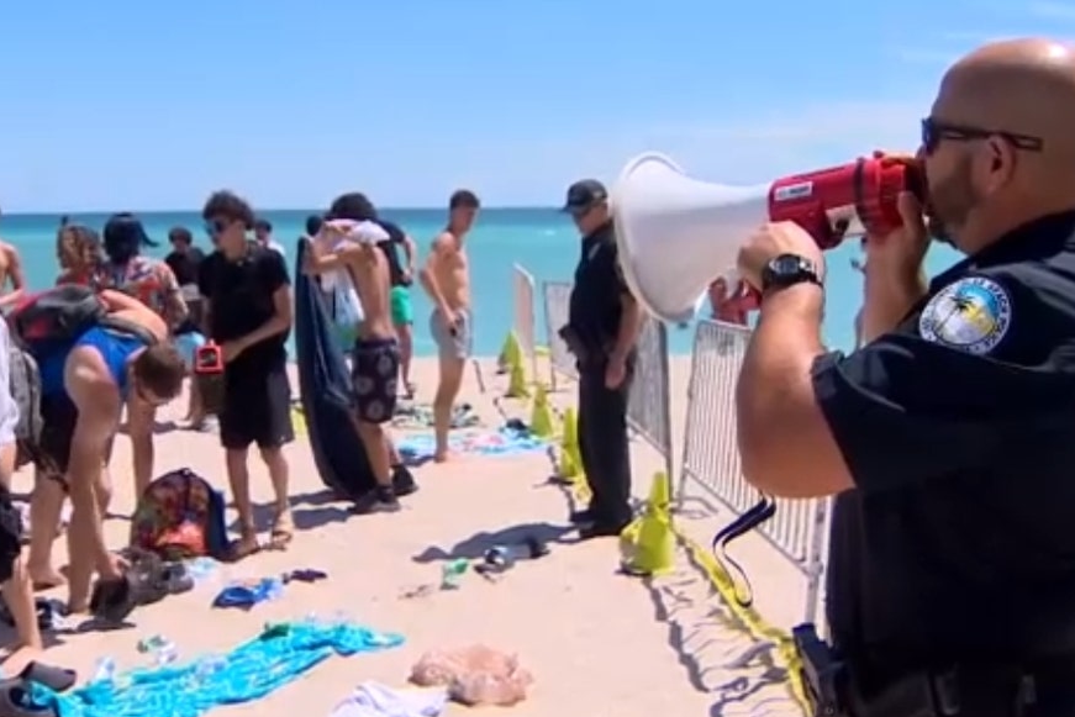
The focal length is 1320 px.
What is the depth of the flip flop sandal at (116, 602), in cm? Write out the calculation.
Opposite edges: (116, 576), (116, 624)
Actual span ≈ 20.5 cm
Span in pixels = 624 - 576 = 48 px
Distance = focal length · actual span / span in pixels = 1320 · 20.5 / 48 = 563.8 cm
